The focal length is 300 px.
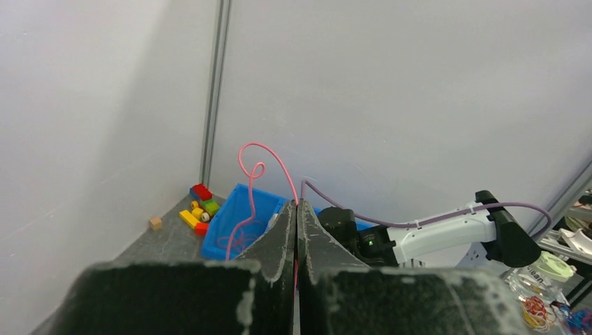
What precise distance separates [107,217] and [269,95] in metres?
0.527

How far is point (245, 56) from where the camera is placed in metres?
0.867

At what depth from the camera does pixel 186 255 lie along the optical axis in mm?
806

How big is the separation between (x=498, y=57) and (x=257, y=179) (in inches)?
30.12

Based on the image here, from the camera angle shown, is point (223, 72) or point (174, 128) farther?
point (223, 72)

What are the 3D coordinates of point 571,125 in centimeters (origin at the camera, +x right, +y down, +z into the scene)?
(66.8, -10.4, 73.4)

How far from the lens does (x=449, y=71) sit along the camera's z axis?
75.1cm

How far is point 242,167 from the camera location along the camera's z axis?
1.018 metres

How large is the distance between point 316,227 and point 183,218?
0.892m

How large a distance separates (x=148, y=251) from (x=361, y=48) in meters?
0.770

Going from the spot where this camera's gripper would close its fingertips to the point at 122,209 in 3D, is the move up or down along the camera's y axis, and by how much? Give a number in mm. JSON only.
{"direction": "down", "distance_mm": 82}

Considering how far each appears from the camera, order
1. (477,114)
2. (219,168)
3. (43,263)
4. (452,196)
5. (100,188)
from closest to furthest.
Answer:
(43,263) → (100,188) → (477,114) → (452,196) → (219,168)

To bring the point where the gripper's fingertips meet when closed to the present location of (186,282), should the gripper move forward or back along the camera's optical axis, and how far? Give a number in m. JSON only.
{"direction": "back", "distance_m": 0.116}

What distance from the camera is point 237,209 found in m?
0.974

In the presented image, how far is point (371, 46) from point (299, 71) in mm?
202

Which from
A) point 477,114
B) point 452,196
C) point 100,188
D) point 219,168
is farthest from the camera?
point 219,168

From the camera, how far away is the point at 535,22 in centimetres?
66.8

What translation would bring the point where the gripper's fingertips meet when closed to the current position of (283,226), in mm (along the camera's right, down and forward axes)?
(-4, 2, -40)

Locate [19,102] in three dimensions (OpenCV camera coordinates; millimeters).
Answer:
(-397, -92, 421)

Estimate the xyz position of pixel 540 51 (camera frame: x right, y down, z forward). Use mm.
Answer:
(554, -267, 686)

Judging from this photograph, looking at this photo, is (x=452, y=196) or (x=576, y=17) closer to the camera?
(x=576, y=17)

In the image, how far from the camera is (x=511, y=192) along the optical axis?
84.1 cm

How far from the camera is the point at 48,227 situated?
0.534m

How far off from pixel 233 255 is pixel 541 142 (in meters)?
0.940

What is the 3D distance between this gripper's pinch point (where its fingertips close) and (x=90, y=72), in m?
0.539

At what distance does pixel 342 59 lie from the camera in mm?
805
